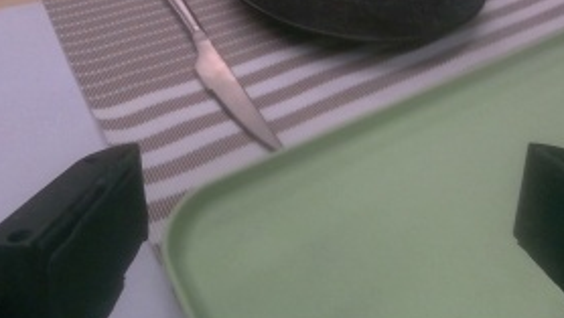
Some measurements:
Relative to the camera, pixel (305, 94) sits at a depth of 27.4 cm.
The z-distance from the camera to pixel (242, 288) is 19.0 cm.
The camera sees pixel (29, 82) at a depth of 27.3 cm.
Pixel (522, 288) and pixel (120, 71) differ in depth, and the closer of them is pixel (522, 288).
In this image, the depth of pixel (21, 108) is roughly 25.7 cm.
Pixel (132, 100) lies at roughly 26.5 cm from the camera.
